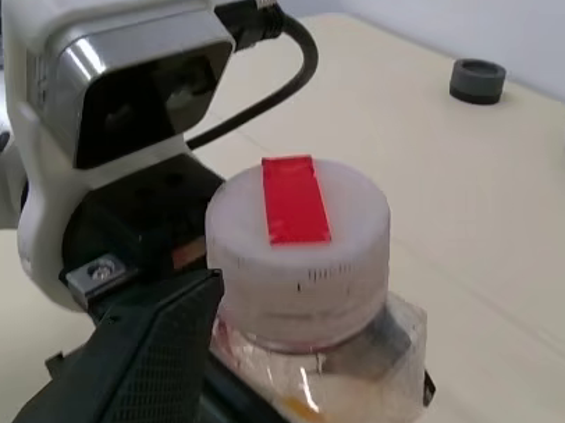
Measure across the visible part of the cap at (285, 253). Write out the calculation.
True span ≈ 4.2 cm
Edges: (208, 253), (388, 253)
Span in pixels = 388 − 208 = 180 px
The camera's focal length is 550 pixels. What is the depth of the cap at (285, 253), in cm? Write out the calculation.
Distance = focal length × true span / span in pixels = 550 × 4.2 / 180 = 12.8 cm
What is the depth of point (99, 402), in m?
0.061
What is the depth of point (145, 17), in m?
0.126
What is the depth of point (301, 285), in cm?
11.8
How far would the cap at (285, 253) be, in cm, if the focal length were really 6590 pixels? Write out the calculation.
Distance = focal length × true span / span in pixels = 6590 × 4.2 / 180 = 153.8 cm
